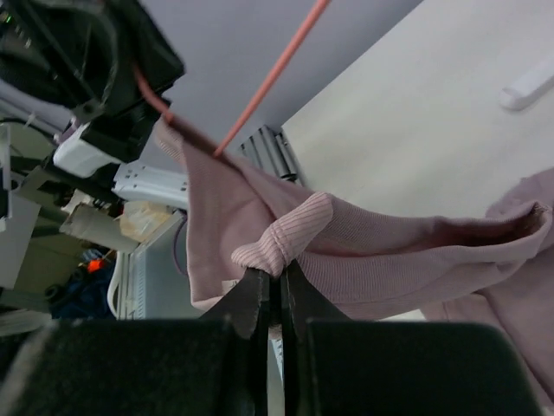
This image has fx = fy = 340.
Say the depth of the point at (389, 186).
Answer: 0.518 meters.
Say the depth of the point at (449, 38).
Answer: 0.565 meters.
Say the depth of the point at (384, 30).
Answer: 0.718 meters.
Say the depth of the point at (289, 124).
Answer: 0.755 meters.
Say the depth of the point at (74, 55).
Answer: 0.188 meters.
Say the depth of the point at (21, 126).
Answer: 0.642 meters.
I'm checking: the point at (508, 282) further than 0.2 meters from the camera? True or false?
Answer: True.
